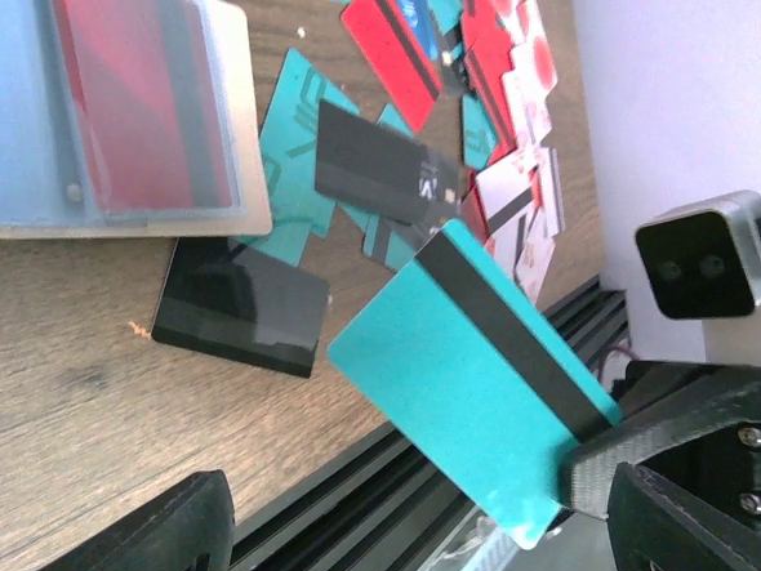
Operator: Is the bright metal screw @ <752, 503> to the right of the red card @ <377, 25> or to the left of it, in the image?
(A) left (B) right
Robot: B
Operator: The bright metal screw @ <752, 503> is where the red card @ <377, 25> needs to go. Does it have to move closer to the camera or farther from the camera?
(A) farther (B) closer
Robot: B
Operator: Which direction in the image, down or up, should the bright metal screw @ <752, 503> be moved toward the red card @ <377, 25>?
(A) down (B) up
Robot: B
